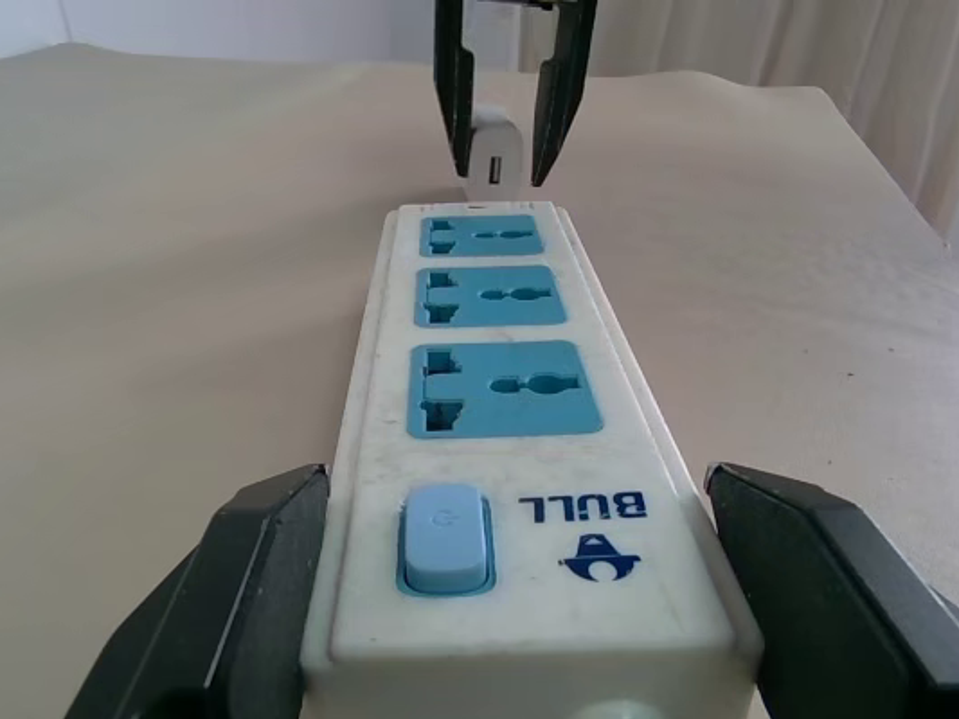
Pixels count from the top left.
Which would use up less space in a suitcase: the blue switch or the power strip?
the blue switch
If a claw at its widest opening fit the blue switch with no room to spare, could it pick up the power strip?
no
